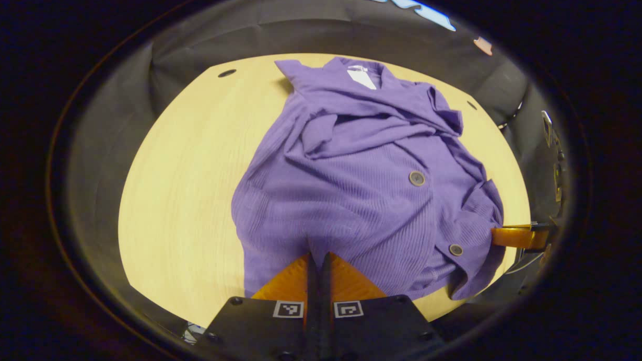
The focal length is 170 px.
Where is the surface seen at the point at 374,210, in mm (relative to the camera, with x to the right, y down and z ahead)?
(54, 34, 160)

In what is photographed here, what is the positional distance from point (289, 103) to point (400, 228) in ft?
0.74

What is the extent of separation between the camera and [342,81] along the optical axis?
23.6 centimetres

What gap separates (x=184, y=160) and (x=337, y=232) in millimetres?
263

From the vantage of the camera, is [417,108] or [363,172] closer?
[363,172]

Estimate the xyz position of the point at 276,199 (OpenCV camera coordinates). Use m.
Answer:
(-0.046, 0.023, 0.168)

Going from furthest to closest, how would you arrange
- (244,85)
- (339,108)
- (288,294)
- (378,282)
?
1. (244,85)
2. (339,108)
3. (378,282)
4. (288,294)

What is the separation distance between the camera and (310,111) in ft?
0.62

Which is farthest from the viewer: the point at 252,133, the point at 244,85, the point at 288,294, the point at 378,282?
the point at 244,85

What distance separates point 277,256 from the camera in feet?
0.45

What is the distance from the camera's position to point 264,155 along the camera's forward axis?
0.18 m

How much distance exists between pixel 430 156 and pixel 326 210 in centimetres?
18.2

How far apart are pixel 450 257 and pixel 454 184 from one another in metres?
0.12

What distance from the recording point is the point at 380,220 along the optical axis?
154 mm

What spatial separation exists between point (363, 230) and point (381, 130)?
149 mm

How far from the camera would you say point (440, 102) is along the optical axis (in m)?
0.25

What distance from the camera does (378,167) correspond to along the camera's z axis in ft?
0.63

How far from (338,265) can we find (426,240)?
0.337 feet

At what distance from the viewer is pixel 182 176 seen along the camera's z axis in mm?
189

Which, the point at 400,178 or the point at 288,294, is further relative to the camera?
the point at 400,178

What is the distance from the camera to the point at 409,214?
6.22 inches

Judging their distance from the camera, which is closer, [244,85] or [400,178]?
[400,178]

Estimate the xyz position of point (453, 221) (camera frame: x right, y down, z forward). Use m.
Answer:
(0.170, 0.057, 0.158)
